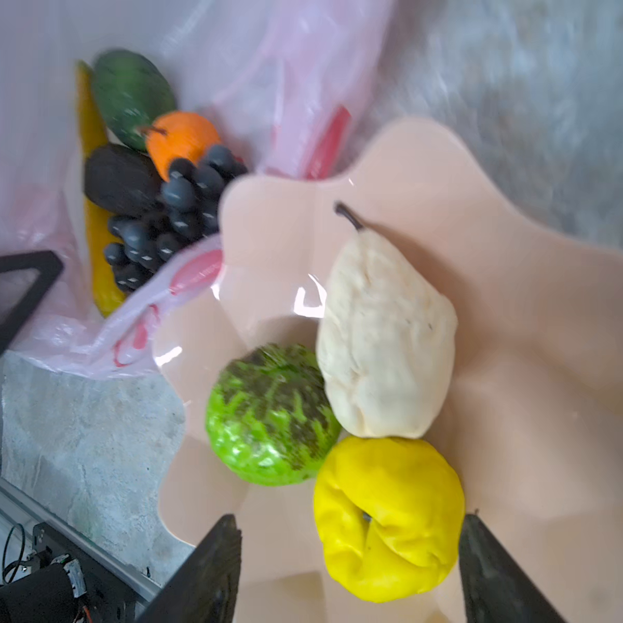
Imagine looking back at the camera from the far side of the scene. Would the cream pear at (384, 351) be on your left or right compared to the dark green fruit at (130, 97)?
Left.
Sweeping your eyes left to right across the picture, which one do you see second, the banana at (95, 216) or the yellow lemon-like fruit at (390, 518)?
The yellow lemon-like fruit.
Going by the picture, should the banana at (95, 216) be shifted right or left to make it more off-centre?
Left.
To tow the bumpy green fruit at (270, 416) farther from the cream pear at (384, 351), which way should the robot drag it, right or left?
Left.
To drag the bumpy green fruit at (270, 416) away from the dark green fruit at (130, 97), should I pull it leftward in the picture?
No.
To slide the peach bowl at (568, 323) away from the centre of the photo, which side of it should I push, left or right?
Left.
